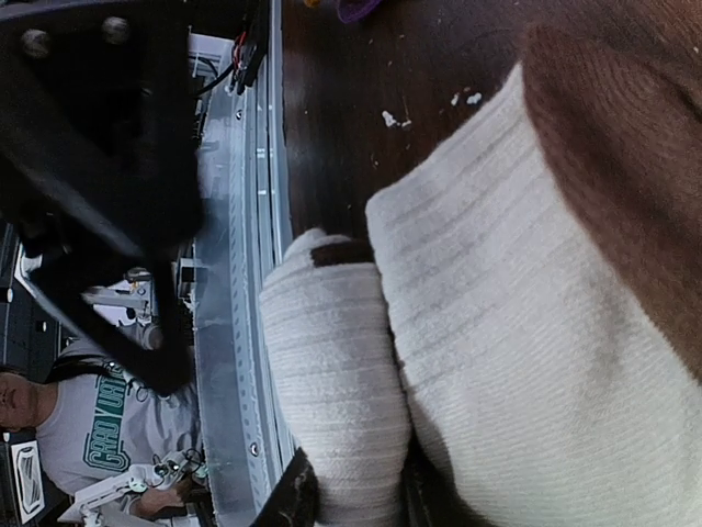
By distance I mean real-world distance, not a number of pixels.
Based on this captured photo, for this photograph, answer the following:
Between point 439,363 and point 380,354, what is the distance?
1.3 cm

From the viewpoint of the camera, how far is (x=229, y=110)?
0.351 metres

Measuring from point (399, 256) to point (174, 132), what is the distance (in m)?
0.051

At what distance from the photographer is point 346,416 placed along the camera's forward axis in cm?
6.8

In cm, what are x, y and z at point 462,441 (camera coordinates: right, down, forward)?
(2.0, 3.4, 6.2)

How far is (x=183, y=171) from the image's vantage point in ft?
0.200

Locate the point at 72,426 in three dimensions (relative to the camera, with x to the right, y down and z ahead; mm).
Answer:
(-737, 430, 712)

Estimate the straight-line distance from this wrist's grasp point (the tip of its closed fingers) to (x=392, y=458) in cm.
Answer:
2.9

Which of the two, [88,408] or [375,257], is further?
[88,408]

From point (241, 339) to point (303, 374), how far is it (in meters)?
0.183

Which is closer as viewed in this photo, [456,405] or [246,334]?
[456,405]

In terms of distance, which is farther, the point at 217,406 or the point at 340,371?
the point at 217,406

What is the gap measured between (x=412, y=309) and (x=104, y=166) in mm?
63

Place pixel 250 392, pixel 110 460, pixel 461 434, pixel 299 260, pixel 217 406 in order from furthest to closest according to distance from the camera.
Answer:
1. pixel 110 460
2. pixel 217 406
3. pixel 250 392
4. pixel 299 260
5. pixel 461 434

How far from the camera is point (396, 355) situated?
0.074 metres

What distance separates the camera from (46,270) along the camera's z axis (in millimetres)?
107

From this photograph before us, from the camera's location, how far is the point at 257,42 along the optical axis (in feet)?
0.886

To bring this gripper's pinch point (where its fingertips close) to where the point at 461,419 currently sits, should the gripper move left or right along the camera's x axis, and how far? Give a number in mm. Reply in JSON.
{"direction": "right", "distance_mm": 18}

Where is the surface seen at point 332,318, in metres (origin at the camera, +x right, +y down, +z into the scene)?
(-0.005, 0.012, 0.076)

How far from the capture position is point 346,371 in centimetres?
7.1

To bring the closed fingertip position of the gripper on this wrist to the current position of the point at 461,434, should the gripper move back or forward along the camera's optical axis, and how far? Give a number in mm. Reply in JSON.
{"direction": "back", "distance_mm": 30}

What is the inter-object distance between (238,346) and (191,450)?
0.744 m

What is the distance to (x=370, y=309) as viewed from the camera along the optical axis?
7.6 cm

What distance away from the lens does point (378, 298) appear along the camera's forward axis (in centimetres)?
7.7

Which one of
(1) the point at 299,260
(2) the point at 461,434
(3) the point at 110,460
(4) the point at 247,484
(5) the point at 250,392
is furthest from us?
(3) the point at 110,460

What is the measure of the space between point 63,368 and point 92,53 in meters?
1.094

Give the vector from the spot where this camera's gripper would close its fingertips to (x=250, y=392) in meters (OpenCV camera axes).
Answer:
(-0.068, 0.028, 0.129)
